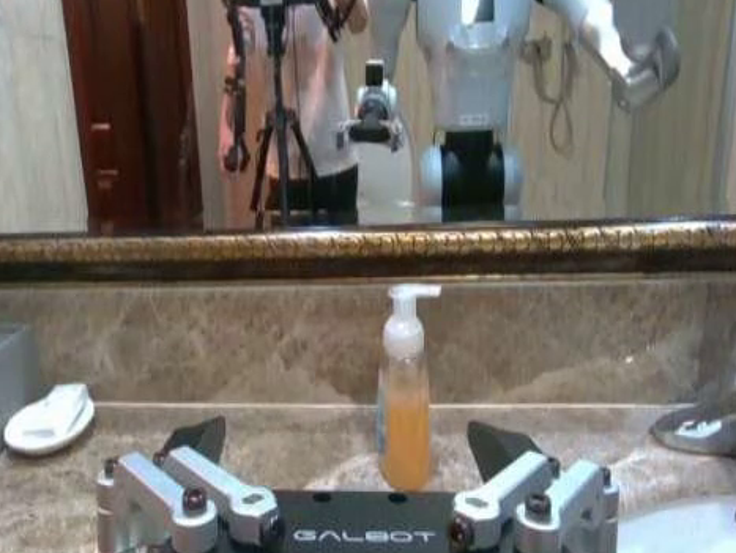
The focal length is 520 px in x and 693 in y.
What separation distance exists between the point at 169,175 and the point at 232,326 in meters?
1.413

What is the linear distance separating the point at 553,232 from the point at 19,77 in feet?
3.241

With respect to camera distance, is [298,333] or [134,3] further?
[134,3]

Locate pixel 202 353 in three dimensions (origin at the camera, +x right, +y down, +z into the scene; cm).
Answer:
(-20.8, 7.2, 62.9)

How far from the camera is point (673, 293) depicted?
613mm

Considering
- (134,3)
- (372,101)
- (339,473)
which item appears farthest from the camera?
(134,3)

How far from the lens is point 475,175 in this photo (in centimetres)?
103.2

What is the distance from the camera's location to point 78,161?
113.8 centimetres

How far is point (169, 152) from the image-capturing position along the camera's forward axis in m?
1.848

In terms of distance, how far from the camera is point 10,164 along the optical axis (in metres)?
0.912

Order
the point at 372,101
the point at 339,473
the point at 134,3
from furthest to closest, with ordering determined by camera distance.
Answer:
the point at 134,3, the point at 372,101, the point at 339,473

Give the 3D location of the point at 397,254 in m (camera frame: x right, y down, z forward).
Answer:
(0.032, -0.019, 0.581)

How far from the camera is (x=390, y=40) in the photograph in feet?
3.224

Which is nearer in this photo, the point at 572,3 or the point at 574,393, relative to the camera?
the point at 574,393

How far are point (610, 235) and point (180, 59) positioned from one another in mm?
1620

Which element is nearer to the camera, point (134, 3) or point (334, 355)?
point (334, 355)

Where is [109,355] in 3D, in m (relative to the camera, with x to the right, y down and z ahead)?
(-0.332, 0.076, 0.632)

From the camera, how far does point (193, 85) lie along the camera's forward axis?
1873 mm

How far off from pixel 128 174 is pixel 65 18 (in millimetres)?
831

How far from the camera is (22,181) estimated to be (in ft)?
3.111

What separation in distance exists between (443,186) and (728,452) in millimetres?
591

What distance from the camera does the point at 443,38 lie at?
970 millimetres

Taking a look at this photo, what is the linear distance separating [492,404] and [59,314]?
0.548 m
